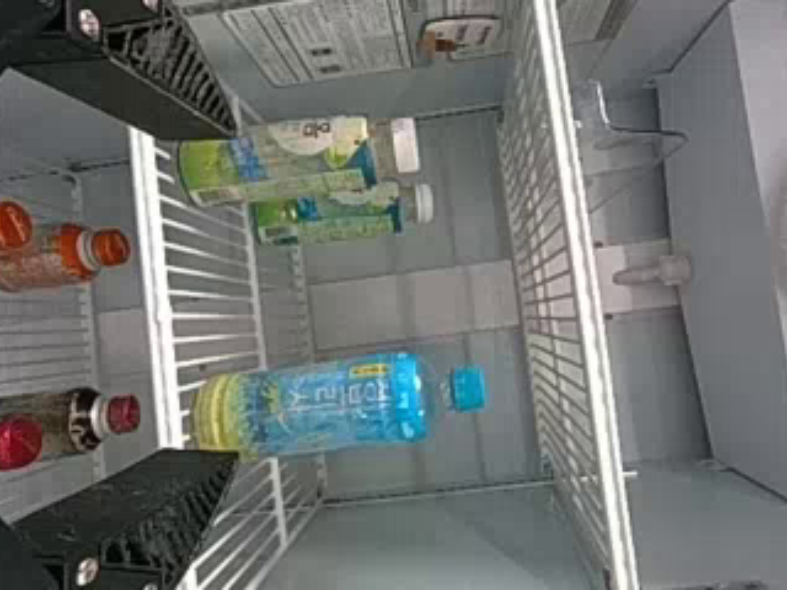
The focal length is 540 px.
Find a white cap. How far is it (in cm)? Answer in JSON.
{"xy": [424, 190], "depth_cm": 53.4}
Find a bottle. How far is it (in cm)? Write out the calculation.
Pixel: (67, 251)
Edge pixels: (54, 224), (61, 285)
Apparent span = √((61 − 54)² + (285 − 224)²) = 61 px
Real span ≈ 6.3 cm
Depth = focal length × real span ÷ apparent span = 540 × 6.3 ÷ 61 = 55.8 cm
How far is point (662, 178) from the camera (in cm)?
67.0
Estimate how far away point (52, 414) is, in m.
0.52
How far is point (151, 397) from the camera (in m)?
0.68
